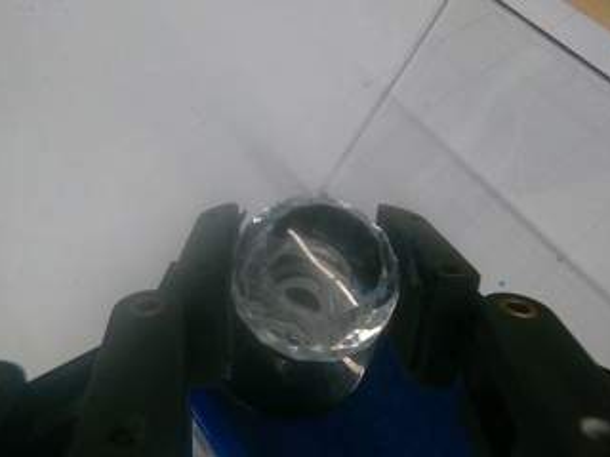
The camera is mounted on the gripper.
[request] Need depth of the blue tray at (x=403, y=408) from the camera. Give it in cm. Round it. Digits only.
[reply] 13
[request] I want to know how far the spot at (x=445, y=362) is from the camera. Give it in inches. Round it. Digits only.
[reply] 3
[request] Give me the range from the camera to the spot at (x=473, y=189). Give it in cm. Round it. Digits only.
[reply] 19
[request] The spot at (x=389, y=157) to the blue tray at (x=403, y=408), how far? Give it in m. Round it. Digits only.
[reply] 0.11
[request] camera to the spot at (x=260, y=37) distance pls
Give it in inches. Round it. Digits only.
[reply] 9
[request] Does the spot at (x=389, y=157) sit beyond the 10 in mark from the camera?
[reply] no
